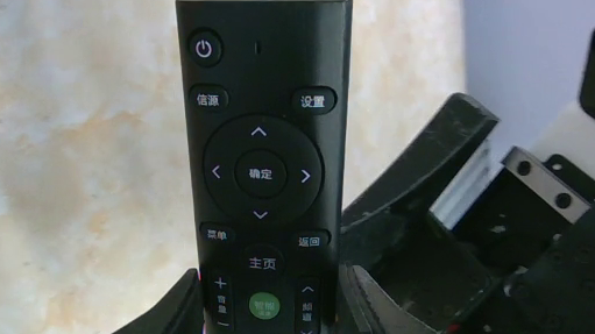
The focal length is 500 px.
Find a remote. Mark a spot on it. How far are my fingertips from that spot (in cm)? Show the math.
Where the fingertips would meet: pixel (277, 278), depth: about 14.9 cm
Remote: pixel (264, 167), depth: about 12.2 cm
Ahead = object depth - fingertip depth = 12.2 - 14.9 = -2.7 cm
Right of the fingertips: about -0.3 cm
Down from the fingertips: about -3.0 cm
Total distance = sqrt(ahead^2 + right^2 + down^2) = sqrt((-2.7)^2 + (-0.3)^2 + (-3.0)^2) = 4.0 cm
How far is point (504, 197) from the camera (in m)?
0.21
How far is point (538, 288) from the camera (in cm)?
17.7
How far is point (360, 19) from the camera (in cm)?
43.5
